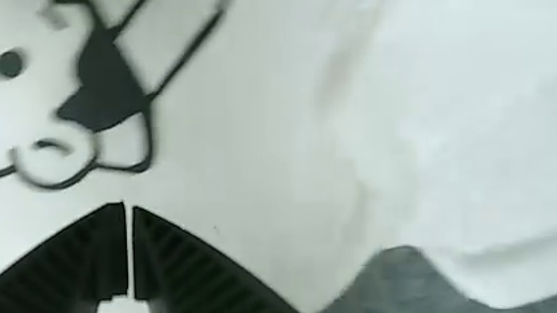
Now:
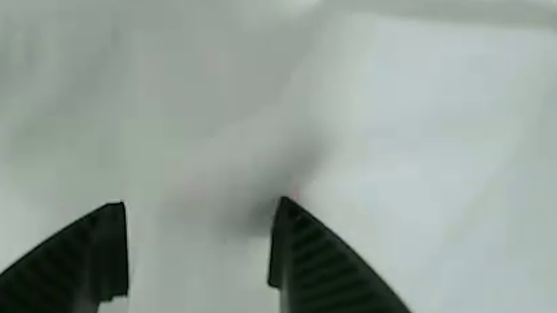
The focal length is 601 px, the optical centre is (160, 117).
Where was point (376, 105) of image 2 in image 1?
out of view
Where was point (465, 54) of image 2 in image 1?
out of view
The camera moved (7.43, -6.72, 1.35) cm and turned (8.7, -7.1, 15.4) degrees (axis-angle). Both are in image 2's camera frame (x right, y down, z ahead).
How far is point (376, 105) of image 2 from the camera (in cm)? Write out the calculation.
Same point in image 1: out of view, so can't triangulate
Depth by eye ~ 12.5 cm
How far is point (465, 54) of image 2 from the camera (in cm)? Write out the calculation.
Same point in image 1: out of view, so can't triangulate
Depth by eye ~ 12.0 cm
